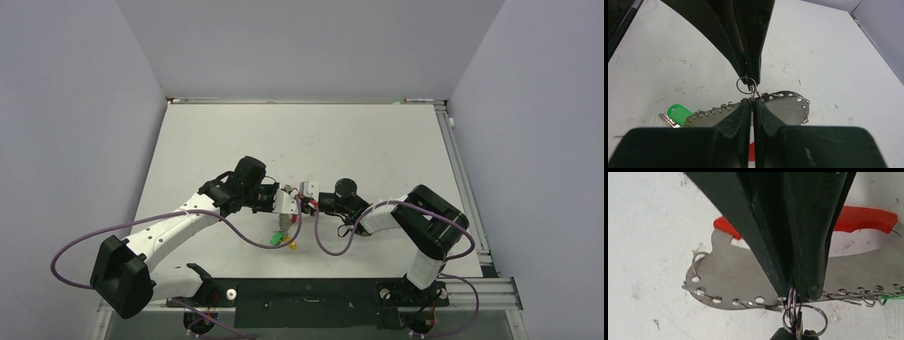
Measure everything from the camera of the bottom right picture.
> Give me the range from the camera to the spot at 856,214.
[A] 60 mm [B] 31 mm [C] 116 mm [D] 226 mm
[D]
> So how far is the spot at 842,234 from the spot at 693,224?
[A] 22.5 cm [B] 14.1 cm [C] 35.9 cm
[B]
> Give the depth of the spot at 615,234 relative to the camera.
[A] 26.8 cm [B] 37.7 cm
[B]
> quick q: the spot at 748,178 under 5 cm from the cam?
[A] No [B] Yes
[A]
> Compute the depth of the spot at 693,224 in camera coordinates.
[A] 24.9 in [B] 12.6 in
[B]
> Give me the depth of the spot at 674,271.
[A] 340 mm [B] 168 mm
[A]
